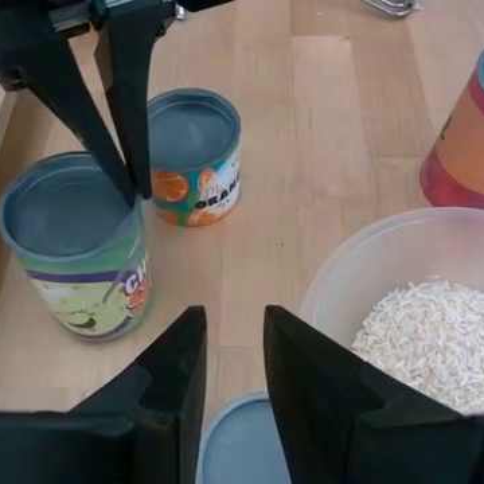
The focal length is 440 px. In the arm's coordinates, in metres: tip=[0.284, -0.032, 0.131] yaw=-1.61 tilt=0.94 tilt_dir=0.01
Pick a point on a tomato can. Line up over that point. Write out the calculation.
Tomato can: pixel (195, 125)
Spot straight below the gripper: (230, 416)
Gap right in the picture ≈ -0.013 m
Gap up in the picture ≈ 0.159 m
Picture right, in the arm's axes = (cos(yaw), sin(yaw)) = (cos(-1.61), sin(-1.61)) = (-0.039, -0.999)
Picture up, in the arm's axes = (-sin(yaw), cos(yaw)) = (0.999, -0.039)
Move = gap right × picture right + gap up × picture up = -0.013 × (-0.039, -0.999) + 0.159 × (0.999, -0.039) = (0.159, 0.007) m
Goal = tip + move = (0.284, -0.032) + (0.159, 0.007) = (0.443, -0.025) m
Length of the move = √(0.159² + 0.007²) = 0.159 m
Lined up before moving (within 0.02 m)? 0.159 ≥ 0.02, so no
